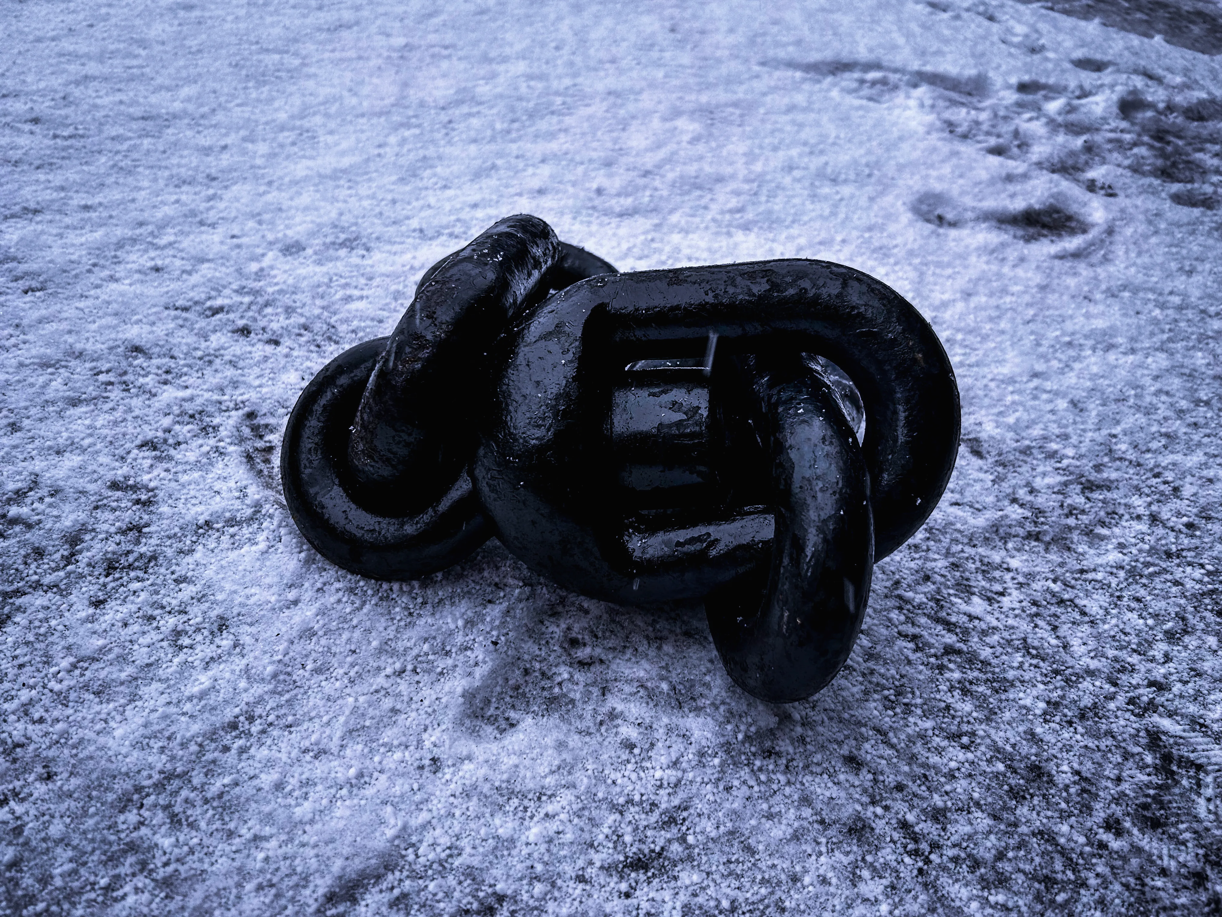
Can you tell how far the heavy mooring chain is from the camera?
It's roughly 38.7 inches from the lens.
